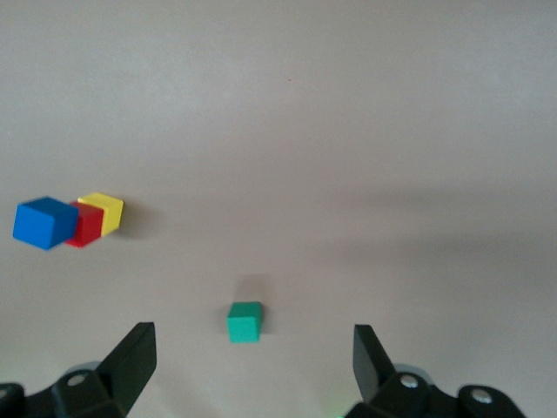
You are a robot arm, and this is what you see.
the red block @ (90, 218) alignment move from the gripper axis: Left: 260mm / up: 12mm
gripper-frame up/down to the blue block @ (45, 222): Up: 14mm
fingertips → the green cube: 412mm
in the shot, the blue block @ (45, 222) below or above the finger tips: Above
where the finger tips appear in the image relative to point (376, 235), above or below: Below
